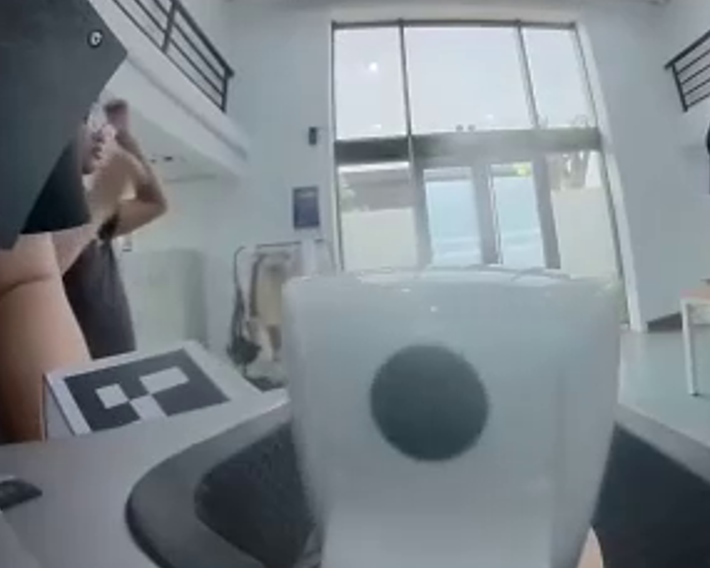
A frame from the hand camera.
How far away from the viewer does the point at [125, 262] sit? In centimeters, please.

491.5

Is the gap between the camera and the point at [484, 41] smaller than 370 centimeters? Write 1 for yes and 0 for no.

0

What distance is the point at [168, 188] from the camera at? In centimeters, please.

542.3

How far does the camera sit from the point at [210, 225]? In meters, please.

5.377

